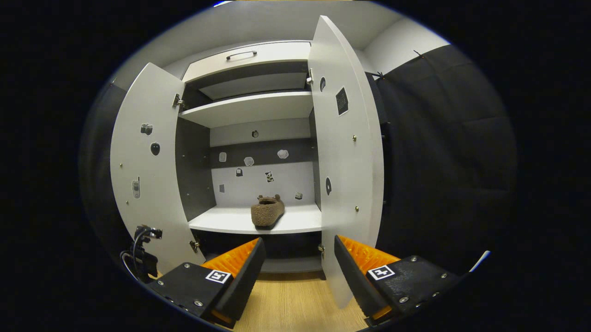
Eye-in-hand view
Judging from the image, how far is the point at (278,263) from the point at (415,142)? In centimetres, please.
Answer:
~108 cm
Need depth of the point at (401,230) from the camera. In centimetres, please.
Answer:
~79 cm
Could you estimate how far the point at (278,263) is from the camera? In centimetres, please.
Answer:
~46 cm
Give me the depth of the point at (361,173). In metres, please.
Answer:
~0.17 m
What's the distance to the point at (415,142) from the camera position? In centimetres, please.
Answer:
~72 cm
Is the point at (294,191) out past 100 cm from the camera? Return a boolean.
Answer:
False
